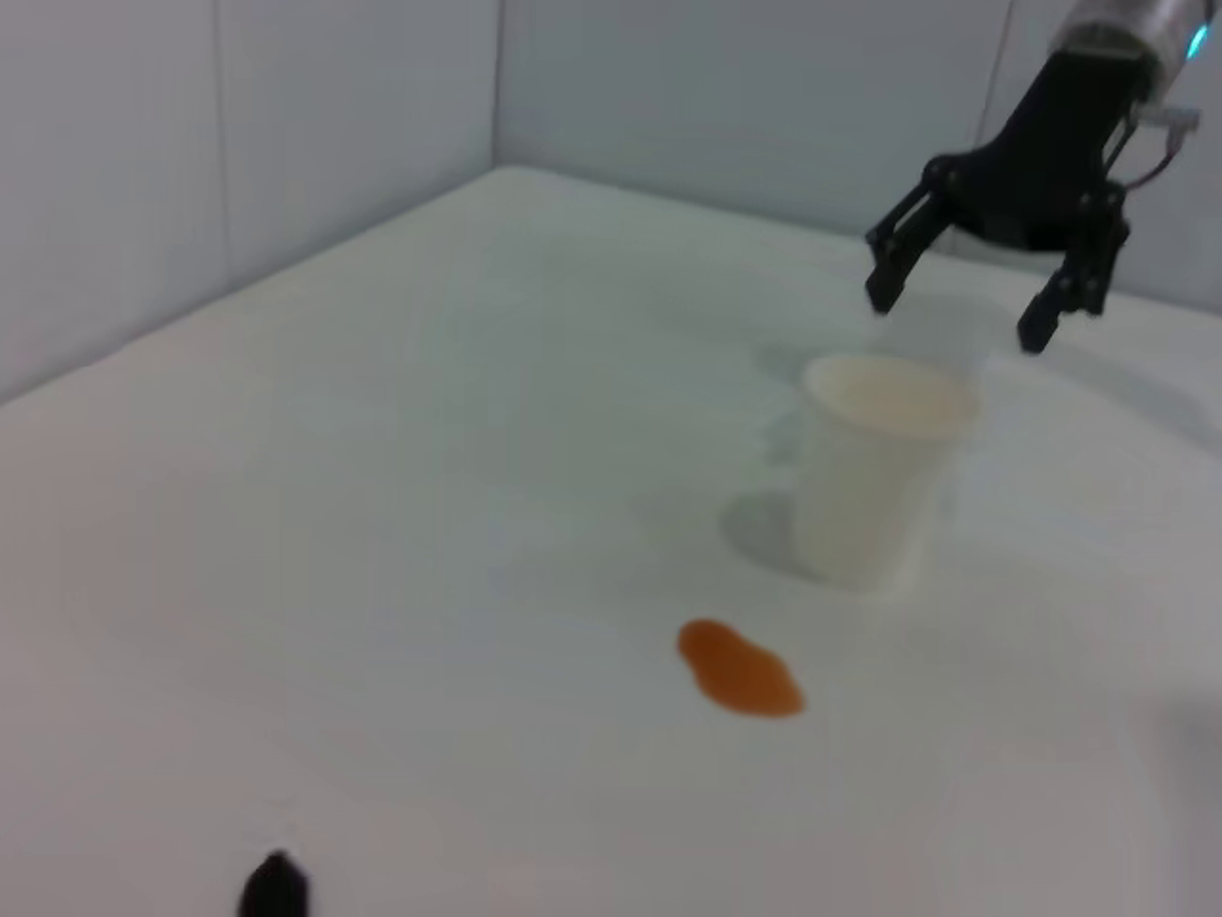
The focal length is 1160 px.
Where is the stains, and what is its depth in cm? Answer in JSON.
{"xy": [739, 669], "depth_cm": 42.4}
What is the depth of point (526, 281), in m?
0.739
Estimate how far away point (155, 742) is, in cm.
35.5
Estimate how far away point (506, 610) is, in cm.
43.6
